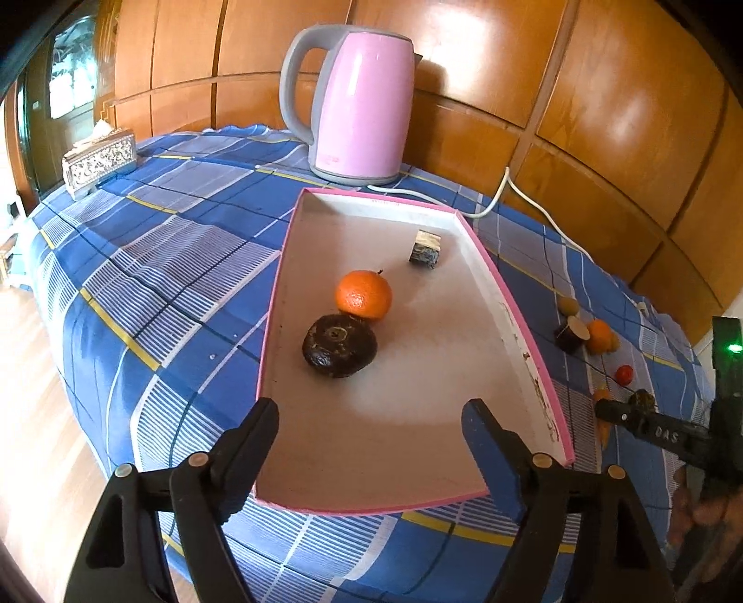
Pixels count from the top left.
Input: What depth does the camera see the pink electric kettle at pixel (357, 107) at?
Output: 289 millimetres
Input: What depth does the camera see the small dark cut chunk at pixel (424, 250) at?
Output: 247 millimetres
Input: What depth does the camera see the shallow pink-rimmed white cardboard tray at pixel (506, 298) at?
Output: 223 millimetres
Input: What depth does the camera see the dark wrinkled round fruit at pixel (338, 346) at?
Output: 164 millimetres
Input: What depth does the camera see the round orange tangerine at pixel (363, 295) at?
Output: 183 millimetres
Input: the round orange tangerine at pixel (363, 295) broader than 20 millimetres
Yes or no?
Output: Yes
